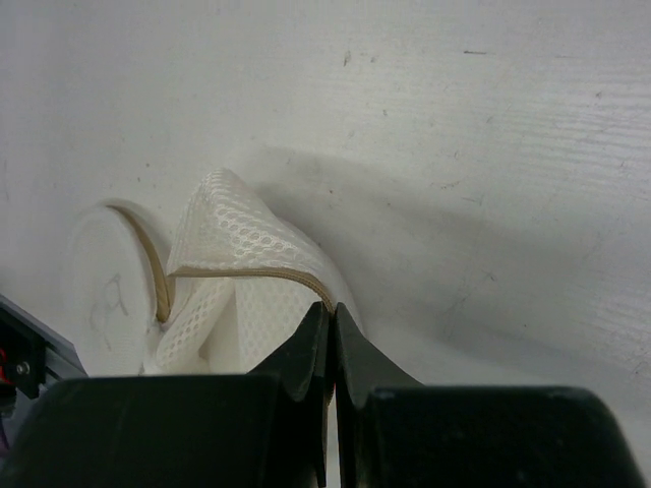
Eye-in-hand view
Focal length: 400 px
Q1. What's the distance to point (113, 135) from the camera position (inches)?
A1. Looks like 12.0 inches.

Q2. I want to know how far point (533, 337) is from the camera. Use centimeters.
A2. The depth is 17.5 centimeters.

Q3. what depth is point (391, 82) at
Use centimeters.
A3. The depth is 19.2 centimeters.

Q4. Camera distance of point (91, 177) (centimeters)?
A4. Roughly 32.8 centimeters from the viewpoint.

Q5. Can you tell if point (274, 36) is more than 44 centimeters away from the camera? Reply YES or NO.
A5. NO.

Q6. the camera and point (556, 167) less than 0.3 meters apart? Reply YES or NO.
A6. YES.

